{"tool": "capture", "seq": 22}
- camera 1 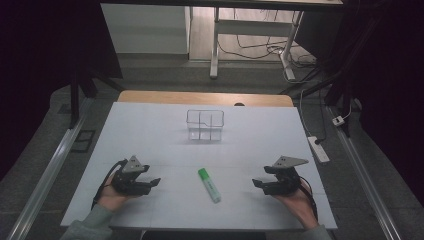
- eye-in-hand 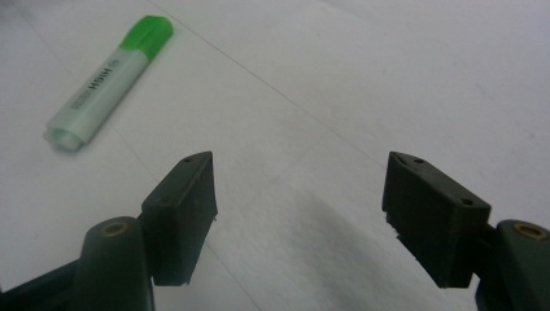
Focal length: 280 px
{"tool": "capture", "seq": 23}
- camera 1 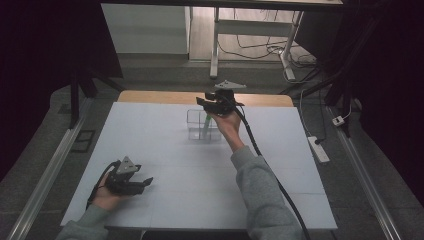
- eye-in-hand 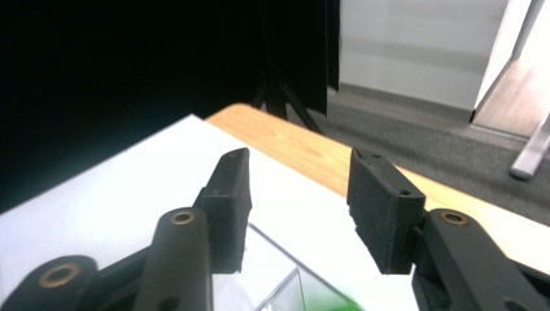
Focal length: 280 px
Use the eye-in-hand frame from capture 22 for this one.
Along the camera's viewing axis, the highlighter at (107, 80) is 18 cm out.
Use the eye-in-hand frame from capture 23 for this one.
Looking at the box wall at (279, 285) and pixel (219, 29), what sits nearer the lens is the box wall at (279, 285).
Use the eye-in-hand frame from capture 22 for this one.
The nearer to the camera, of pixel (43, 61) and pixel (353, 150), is pixel (353, 150).
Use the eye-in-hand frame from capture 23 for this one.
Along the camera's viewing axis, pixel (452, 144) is 133 cm out.
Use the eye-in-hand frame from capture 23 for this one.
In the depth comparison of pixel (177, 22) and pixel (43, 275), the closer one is pixel (43, 275).
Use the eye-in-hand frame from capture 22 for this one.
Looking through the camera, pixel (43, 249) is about 15 cm away.
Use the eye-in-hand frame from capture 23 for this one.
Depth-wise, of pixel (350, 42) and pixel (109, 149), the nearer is pixel (109, 149).
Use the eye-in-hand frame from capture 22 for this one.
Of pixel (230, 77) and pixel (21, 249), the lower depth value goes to pixel (21, 249).
